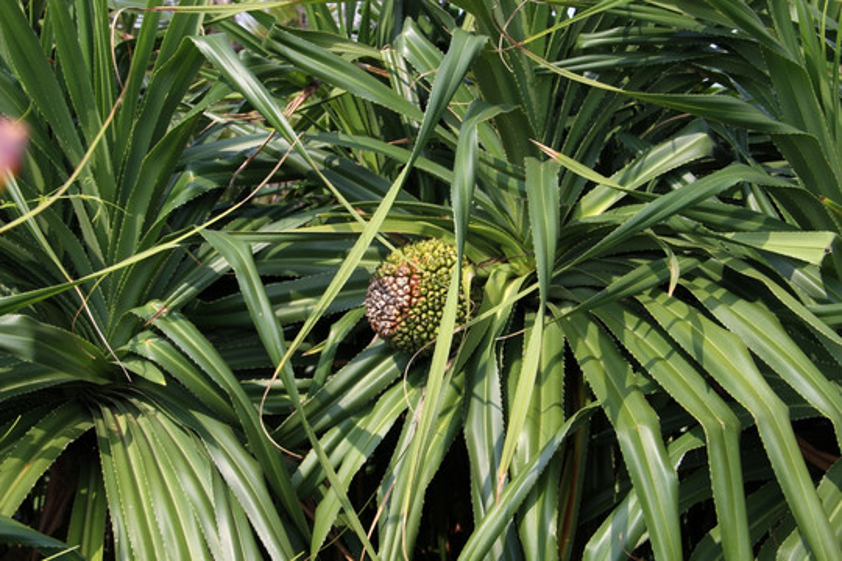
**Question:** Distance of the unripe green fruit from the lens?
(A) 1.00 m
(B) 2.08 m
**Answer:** (B)

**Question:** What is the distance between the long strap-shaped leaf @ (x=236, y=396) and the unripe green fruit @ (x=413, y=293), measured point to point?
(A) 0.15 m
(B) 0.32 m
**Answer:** (B)

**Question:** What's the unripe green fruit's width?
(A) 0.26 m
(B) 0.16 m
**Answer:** (B)

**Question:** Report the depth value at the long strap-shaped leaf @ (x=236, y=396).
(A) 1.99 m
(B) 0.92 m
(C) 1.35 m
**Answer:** (A)

